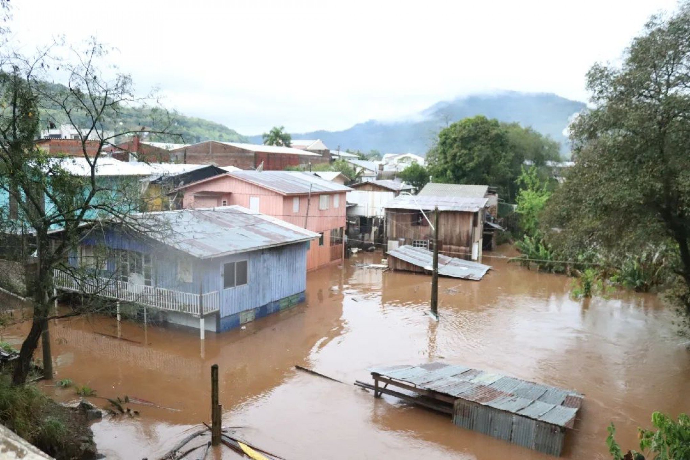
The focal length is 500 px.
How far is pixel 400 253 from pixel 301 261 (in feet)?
31.3

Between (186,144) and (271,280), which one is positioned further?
(271,280)

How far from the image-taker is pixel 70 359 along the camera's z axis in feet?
50.6

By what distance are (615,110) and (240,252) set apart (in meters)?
12.2

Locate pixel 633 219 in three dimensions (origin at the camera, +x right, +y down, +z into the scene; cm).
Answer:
(792, -29, 1376)

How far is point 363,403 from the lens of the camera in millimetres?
13156

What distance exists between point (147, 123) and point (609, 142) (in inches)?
430

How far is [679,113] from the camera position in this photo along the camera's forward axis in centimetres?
1162

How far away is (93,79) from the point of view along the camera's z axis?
9453mm

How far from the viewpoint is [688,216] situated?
517 inches

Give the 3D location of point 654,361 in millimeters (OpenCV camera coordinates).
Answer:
(10316, 4389, 16672)

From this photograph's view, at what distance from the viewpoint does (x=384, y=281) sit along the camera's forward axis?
27234 mm

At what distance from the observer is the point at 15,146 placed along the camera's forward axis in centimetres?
909

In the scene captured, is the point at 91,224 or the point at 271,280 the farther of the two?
the point at 271,280

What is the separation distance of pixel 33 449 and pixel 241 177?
2310 cm

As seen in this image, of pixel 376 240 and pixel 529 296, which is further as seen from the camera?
pixel 376 240

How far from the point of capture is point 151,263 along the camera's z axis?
58.1 ft

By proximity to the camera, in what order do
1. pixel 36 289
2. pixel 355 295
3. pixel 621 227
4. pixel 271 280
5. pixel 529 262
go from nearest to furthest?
pixel 36 289 < pixel 621 227 < pixel 271 280 < pixel 355 295 < pixel 529 262

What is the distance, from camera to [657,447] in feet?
24.3

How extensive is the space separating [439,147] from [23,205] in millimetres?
38533

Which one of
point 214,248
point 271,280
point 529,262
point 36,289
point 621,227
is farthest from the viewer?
point 529,262

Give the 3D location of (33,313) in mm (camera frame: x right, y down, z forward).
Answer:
(-6171, 1661, 9930)

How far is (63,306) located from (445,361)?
1507 cm
